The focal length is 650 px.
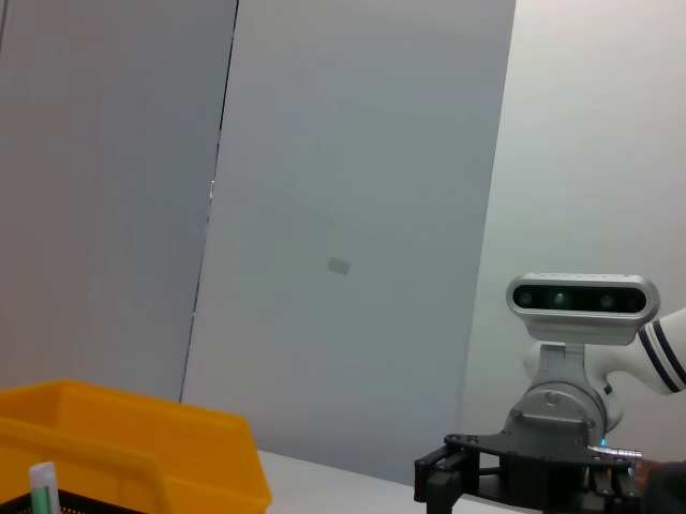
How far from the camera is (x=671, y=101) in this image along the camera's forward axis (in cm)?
205.2

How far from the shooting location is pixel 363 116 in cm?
94.2

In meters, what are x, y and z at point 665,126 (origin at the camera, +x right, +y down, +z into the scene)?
(1.028, -0.418, 2.062)

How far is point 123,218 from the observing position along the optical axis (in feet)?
2.485

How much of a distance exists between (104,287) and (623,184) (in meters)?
1.856

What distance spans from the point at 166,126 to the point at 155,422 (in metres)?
0.400

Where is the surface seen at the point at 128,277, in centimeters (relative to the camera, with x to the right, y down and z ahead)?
(-24.7, 2.1, 77.9)

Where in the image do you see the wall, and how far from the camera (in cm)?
(354,214), 93.8 cm

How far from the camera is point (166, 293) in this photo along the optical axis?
867 millimetres

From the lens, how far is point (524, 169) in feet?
7.211

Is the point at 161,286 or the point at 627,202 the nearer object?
the point at 161,286

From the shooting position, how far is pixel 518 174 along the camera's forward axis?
2.213 metres

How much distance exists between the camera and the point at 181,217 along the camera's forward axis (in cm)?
87.9

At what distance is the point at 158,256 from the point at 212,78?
0.265 m

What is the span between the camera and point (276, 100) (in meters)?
0.947

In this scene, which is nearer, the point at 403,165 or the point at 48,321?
the point at 48,321

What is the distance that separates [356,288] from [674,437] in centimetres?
200.3

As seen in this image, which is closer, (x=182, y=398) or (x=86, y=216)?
(x=86, y=216)
